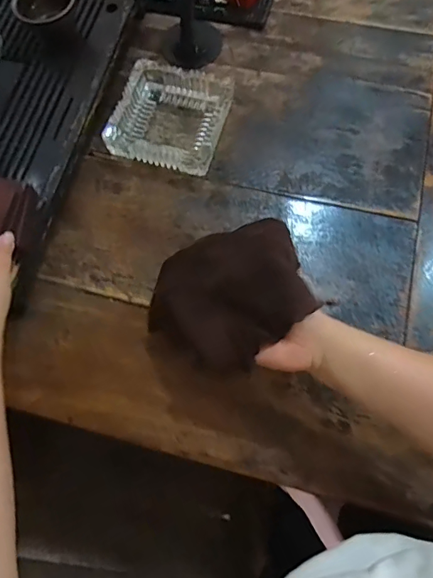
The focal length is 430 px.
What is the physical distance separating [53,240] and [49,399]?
21.5 cm

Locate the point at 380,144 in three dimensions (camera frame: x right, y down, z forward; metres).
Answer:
(0.234, -0.205, 0.613)

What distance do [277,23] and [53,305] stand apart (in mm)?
569

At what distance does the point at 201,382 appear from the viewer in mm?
501

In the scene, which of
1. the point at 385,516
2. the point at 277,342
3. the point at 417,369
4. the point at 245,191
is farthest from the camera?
the point at 245,191

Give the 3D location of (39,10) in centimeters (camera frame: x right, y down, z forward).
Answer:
(-25.3, -39.6, 61.4)

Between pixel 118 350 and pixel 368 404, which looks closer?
pixel 368 404

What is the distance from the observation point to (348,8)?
2.298 ft

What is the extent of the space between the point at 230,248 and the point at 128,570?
25.48 inches

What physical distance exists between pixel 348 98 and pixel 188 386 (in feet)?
1.57

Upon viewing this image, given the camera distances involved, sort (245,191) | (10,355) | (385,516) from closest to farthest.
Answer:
(385,516)
(10,355)
(245,191)

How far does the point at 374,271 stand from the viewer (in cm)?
55.2

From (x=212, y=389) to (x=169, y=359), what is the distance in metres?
0.06

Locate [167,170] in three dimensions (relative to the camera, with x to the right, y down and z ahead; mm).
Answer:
(-70, -169, 615)

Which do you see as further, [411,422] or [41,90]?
[41,90]

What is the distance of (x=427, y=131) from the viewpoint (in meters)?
0.62

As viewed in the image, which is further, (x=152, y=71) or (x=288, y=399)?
(x=152, y=71)

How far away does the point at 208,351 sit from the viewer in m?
0.42

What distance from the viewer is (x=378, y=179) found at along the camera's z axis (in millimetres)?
593

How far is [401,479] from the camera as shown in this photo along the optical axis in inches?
18.72

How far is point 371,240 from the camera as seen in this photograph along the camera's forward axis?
1.859ft

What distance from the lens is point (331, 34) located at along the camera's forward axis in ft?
2.25

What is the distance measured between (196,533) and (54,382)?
0.45m
